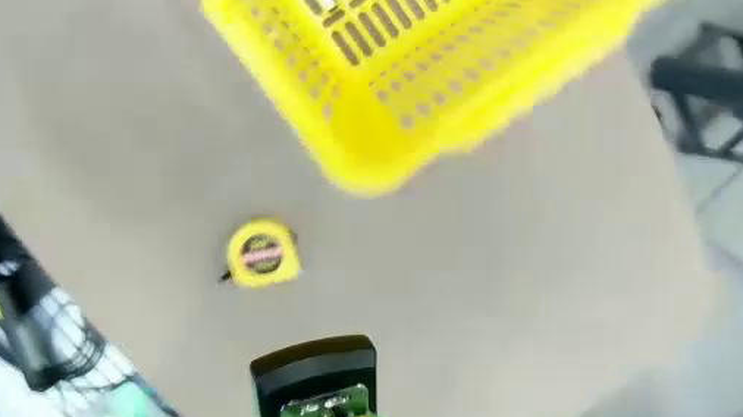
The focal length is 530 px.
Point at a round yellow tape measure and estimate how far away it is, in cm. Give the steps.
Position in the image: (262, 245)
Opposite edges: (226, 253), (297, 253)
Size in the image = 297 - 226 = 71 px
Actual size ≈ 6.4 cm
Distance = focal length * actual size / size in the image = 530 * 6.4 / 71 = 47.8 cm
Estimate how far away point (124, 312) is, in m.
0.51
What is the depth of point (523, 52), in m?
0.28
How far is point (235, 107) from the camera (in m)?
0.45
